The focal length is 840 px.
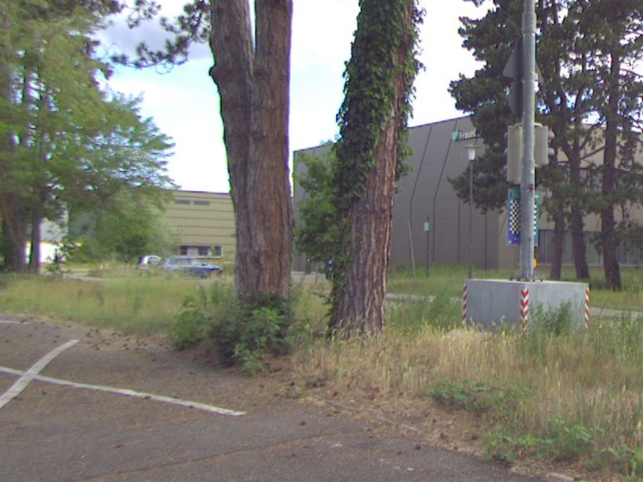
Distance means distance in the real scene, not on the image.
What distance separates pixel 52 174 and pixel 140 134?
156 inches

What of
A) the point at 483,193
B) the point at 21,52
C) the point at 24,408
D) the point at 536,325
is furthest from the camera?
the point at 21,52

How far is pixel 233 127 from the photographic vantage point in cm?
1111

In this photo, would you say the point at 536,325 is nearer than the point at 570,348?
No

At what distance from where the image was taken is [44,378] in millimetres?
9409

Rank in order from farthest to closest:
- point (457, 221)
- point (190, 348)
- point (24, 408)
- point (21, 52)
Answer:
1. point (457, 221)
2. point (21, 52)
3. point (190, 348)
4. point (24, 408)

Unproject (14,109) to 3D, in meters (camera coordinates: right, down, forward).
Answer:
(-12.23, -5.14, 37.79)

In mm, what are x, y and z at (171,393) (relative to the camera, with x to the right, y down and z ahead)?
(-1349, 1384, 8268)

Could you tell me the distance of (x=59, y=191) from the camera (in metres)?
38.7

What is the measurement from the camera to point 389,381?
320 inches

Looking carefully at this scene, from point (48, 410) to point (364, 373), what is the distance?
2854 mm

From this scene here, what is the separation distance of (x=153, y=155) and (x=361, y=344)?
3117cm

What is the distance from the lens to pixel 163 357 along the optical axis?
10946mm

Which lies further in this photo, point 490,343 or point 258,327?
point 490,343

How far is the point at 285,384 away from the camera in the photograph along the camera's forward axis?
28.4ft

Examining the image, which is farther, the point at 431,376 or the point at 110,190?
the point at 110,190

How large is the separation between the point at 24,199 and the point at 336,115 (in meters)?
31.3

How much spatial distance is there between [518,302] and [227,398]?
5398 mm

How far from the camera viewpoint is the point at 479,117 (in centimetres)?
3497

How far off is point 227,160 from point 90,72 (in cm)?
3267

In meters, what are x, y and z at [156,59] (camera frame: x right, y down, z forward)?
(-2.92, -3.22, 16.45)

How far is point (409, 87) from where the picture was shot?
426 inches

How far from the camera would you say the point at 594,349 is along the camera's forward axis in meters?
10.4
